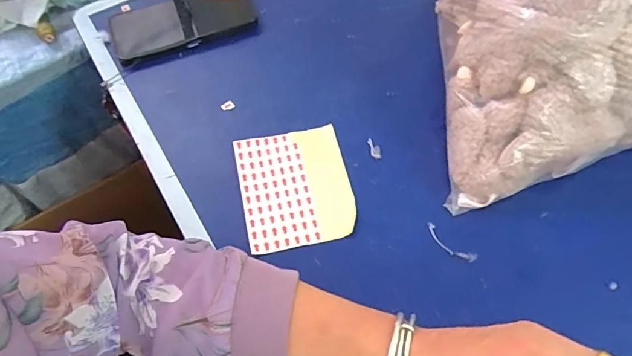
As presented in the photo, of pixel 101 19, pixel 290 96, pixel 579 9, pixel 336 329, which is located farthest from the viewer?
pixel 101 19

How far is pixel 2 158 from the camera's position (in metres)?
0.576

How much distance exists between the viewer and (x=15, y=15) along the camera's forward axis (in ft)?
1.741

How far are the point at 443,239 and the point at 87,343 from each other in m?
0.286

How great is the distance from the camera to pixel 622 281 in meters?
0.364

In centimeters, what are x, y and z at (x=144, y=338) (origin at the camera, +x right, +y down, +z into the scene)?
(-12.4, 11.6, 30.7)

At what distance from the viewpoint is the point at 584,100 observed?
348 mm

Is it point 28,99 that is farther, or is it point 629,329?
point 28,99

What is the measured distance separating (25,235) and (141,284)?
8.2 centimetres

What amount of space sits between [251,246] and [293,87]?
0.182 meters

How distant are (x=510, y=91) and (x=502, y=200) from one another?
94mm

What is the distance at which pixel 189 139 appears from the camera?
448mm

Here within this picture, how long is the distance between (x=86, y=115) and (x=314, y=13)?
0.339 m

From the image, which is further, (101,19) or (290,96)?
(101,19)

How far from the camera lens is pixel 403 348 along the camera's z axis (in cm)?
27.2

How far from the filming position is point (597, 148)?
0.372 meters

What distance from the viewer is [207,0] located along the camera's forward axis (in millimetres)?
548

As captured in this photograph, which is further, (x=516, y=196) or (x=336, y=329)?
(x=516, y=196)

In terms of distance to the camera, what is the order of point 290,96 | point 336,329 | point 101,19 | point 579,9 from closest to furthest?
point 336,329 < point 579,9 < point 290,96 < point 101,19

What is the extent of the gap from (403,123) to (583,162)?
0.517ft

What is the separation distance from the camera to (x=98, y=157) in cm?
65.5

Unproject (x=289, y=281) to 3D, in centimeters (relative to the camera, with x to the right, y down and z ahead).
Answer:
(-2.0, 7.6, 32.1)

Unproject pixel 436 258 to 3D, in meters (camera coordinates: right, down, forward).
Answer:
(0.102, 0.068, 0.378)
